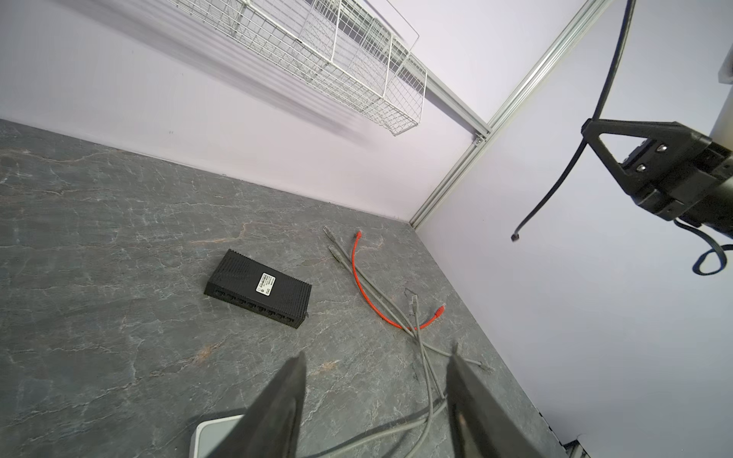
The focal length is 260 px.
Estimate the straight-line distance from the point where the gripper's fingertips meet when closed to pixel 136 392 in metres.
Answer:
0.296

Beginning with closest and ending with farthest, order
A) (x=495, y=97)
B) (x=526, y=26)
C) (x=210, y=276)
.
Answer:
(x=210, y=276) → (x=526, y=26) → (x=495, y=97)

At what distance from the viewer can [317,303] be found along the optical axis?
45.8cm

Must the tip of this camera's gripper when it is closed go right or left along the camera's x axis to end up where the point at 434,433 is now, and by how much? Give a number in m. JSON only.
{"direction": "right", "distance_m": 0.101}

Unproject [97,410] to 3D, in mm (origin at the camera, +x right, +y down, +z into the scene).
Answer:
(-245, 155, 231)

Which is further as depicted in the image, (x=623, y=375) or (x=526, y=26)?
(x=526, y=26)

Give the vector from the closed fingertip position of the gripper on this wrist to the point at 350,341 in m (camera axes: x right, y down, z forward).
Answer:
(-0.034, 0.135, 0.346)

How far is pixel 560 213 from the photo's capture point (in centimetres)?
71.0

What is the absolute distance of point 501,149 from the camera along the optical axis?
2.784 feet

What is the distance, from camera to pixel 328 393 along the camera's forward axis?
357mm

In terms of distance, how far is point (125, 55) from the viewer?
0.398m

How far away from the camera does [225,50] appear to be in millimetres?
449

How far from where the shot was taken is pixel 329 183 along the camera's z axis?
728 mm

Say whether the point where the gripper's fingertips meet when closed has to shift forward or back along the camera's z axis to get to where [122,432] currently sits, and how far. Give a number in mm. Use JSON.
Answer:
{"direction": "forward", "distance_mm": 136}

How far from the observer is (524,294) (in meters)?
0.741

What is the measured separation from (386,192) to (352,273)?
369mm

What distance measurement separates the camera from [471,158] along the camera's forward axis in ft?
2.941

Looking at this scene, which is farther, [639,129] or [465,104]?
[465,104]

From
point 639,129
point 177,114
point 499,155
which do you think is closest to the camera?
point 639,129

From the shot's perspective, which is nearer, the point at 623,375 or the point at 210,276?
the point at 210,276

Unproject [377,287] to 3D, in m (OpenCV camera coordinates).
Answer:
(0.015, 0.131, 0.579)

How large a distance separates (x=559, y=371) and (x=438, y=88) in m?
0.743

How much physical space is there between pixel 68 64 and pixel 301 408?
0.579 meters

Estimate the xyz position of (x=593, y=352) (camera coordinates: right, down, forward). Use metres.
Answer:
(0.536, 0.288, 0.623)

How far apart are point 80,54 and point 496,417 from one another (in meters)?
0.619

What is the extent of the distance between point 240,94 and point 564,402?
996 mm

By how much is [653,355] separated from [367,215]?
28.92 inches
